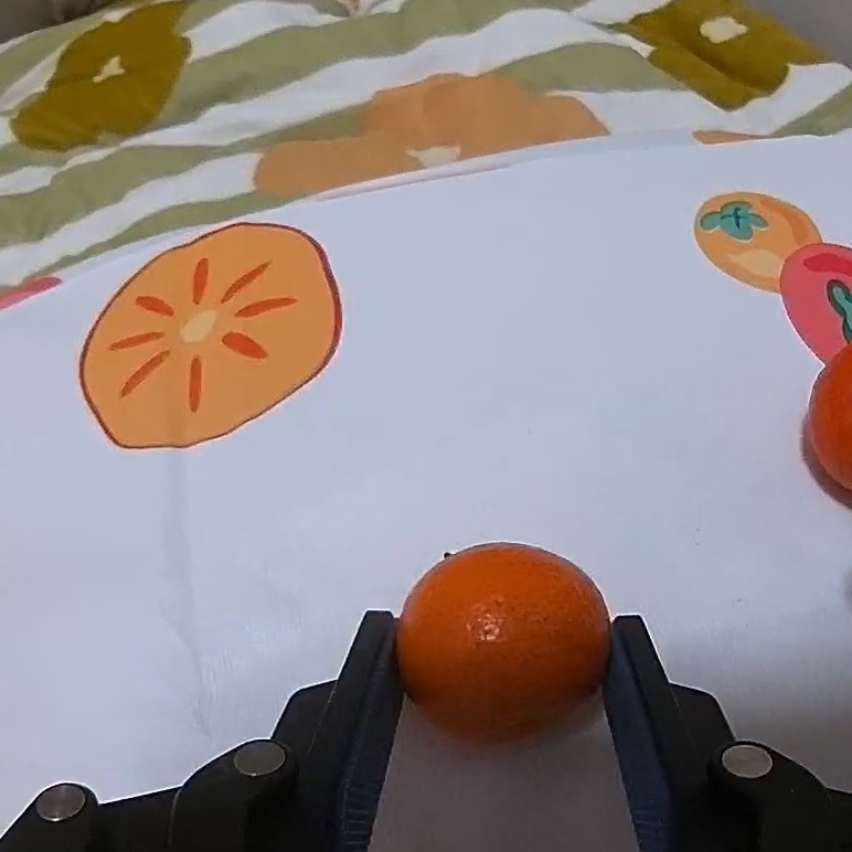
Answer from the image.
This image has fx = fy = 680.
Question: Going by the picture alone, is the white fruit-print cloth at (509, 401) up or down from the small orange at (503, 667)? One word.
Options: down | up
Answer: up

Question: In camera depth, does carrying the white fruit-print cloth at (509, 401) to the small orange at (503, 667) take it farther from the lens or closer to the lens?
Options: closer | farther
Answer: closer

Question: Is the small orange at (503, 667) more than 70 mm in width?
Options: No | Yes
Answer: No

